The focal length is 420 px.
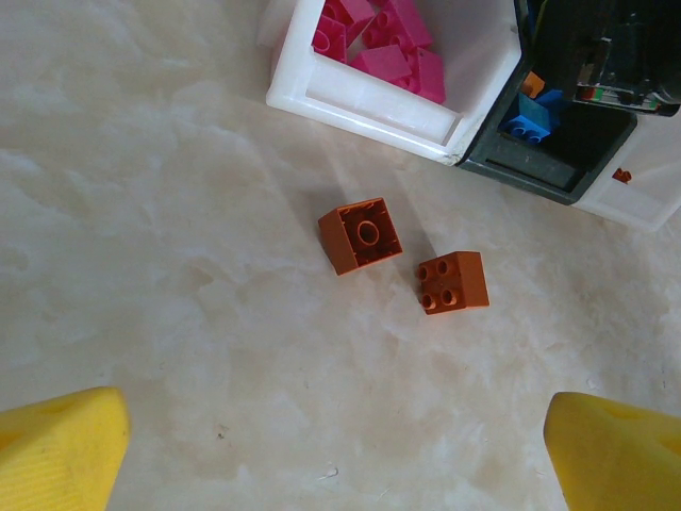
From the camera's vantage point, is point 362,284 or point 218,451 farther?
point 362,284

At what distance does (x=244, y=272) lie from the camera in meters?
0.197

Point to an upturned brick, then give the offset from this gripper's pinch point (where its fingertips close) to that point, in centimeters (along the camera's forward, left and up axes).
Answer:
(361, 236), offset (12.7, -1.4, 4.6)

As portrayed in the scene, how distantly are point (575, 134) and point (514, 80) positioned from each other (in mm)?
111

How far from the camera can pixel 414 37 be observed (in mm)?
250

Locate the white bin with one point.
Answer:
(361, 102)

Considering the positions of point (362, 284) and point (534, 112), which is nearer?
point (362, 284)

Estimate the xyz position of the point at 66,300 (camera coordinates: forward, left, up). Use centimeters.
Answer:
(15.8, 10.2, -1.6)

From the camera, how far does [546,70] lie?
0.721 feet

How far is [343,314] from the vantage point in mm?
219

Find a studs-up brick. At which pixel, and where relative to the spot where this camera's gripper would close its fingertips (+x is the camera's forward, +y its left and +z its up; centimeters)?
[451,281], offset (13.7, -6.4, 2.2)

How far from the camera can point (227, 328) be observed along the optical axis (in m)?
0.187

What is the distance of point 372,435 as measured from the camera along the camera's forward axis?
21.0 cm

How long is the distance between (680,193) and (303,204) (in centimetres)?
33.3

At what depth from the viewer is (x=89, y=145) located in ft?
0.576

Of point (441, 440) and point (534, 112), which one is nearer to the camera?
point (441, 440)

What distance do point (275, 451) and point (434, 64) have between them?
0.232 meters

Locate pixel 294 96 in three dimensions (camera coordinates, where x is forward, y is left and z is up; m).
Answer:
(0.194, 0.018, 0.076)

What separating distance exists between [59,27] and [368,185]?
0.167m

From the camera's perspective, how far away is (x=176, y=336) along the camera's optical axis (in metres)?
0.175
